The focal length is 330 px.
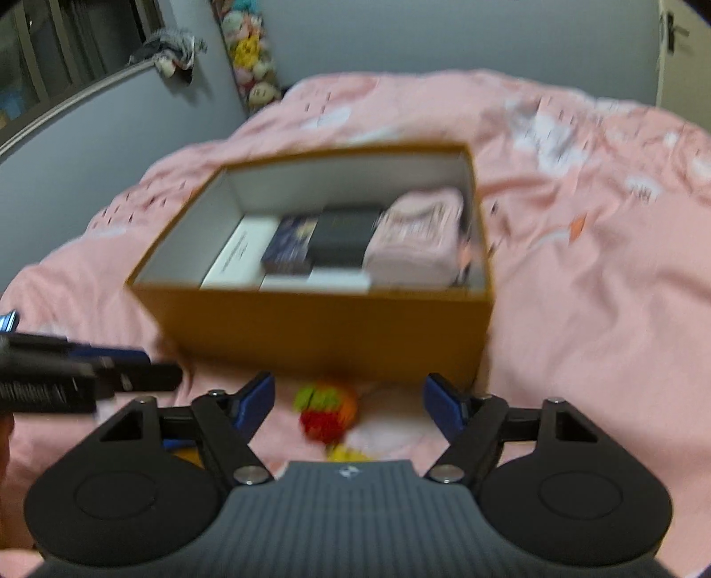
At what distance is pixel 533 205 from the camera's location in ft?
1.20

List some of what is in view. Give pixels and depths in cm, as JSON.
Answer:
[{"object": "small toy", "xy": [327, 414], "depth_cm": 24.3}]

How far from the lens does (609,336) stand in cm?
14.6

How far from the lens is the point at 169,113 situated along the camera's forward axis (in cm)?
136.8

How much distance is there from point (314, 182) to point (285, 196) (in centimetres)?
4.8

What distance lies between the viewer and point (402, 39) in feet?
4.73

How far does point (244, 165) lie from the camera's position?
376 mm

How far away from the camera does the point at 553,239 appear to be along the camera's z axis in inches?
9.64

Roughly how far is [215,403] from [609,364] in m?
0.18

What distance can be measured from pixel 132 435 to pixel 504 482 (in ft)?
0.29

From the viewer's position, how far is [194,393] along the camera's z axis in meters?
0.29

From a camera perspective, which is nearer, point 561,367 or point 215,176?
point 561,367

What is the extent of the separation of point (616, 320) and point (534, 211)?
0.25 metres

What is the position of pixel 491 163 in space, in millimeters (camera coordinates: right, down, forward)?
(200, -188, 411)

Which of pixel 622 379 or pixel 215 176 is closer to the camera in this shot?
pixel 622 379

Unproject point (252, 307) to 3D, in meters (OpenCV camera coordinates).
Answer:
(-0.068, 0.007, 0.226)

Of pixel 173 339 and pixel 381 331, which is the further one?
pixel 173 339

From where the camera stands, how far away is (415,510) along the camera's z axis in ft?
0.15
